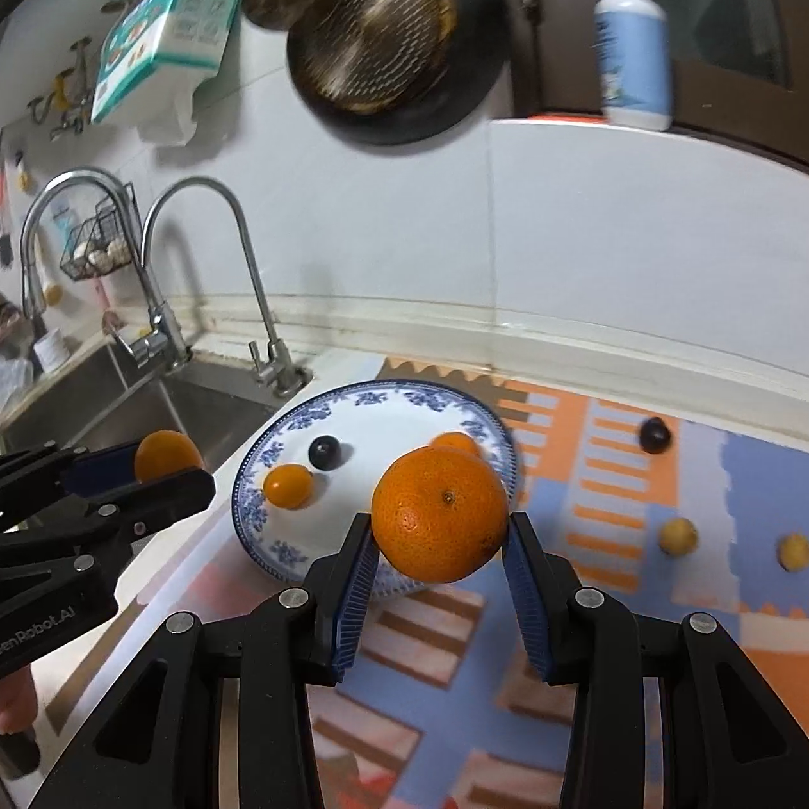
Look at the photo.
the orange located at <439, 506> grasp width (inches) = 1.5
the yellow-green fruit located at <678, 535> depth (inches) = 8.0
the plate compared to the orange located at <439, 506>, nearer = orange
